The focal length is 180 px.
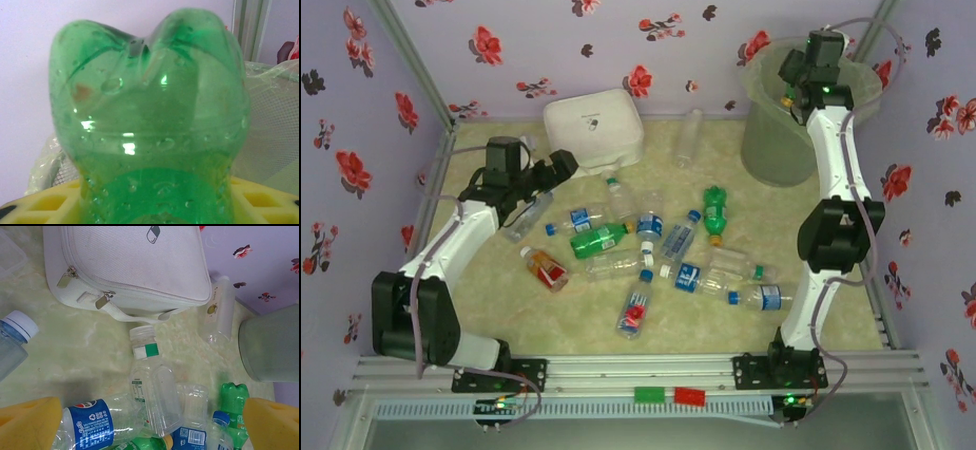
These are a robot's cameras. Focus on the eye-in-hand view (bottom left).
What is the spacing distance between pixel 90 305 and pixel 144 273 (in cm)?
8.5

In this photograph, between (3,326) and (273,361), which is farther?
(273,361)

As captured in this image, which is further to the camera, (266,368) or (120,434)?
(266,368)

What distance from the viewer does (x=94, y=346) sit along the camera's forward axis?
27.3cm

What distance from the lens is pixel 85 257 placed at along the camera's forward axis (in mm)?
186

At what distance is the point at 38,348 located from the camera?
0.227m

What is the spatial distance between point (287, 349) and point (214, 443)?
31.6cm

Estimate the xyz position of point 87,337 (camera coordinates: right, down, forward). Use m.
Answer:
(-0.091, -0.001, 0.269)

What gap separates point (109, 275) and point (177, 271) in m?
0.126

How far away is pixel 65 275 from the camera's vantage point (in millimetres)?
186

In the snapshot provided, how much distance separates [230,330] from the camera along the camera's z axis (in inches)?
17.25

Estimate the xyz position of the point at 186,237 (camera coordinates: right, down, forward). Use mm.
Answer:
(66, -177, 322)

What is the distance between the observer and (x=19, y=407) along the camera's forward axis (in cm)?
7.4

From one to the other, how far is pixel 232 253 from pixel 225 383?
337 millimetres

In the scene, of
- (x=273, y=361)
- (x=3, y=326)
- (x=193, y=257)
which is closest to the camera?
(x=3, y=326)

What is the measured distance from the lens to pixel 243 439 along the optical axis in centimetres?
38.8

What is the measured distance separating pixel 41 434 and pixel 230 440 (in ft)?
1.230

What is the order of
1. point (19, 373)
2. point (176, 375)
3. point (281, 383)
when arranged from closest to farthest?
1. point (19, 373)
2. point (176, 375)
3. point (281, 383)

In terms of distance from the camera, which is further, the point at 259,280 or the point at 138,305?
the point at 259,280

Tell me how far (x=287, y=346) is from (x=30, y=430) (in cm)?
56.0

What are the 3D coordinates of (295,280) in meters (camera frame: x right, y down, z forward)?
(0.449, -0.177, 0.559)

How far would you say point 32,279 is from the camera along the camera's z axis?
237 millimetres

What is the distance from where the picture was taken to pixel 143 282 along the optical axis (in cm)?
23.2
